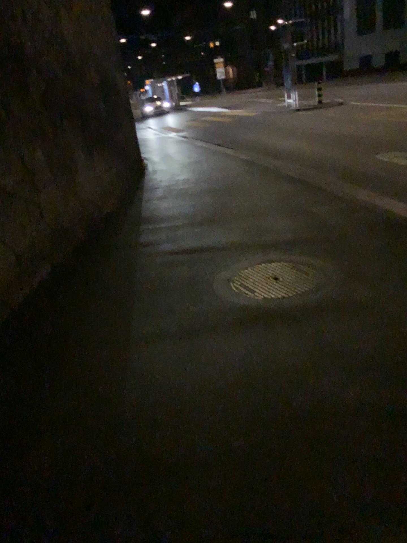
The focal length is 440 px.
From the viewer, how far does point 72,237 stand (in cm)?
476

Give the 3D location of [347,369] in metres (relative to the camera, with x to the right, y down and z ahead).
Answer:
(0.76, 0.54, 2.31)

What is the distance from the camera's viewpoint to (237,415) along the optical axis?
2.08m

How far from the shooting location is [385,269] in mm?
3471

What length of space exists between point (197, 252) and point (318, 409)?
7.92ft

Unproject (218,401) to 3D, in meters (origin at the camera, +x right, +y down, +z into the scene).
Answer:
(0.08, 0.67, 2.19)

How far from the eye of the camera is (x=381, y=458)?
176 centimetres

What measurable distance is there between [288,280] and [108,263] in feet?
5.79

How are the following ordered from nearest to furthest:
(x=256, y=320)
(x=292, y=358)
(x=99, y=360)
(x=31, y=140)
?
(x=292, y=358) → (x=99, y=360) → (x=256, y=320) → (x=31, y=140)

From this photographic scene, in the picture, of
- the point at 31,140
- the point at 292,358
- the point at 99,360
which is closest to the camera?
the point at 292,358

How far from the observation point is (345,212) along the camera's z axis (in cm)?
495

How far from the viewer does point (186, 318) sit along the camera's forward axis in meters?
3.06

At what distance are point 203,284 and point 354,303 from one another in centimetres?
117

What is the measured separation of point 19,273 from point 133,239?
144 centimetres

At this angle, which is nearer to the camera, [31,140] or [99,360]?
[99,360]

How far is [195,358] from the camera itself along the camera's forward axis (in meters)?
2.57

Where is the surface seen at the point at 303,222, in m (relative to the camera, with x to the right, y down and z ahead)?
(1.07, -0.46, 4.75)

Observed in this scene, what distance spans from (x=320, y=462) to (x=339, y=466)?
7 centimetres

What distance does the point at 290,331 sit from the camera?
2756 millimetres

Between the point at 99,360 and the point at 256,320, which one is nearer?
the point at 99,360

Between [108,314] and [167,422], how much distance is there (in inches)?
52.3

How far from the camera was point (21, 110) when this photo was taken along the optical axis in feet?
13.1
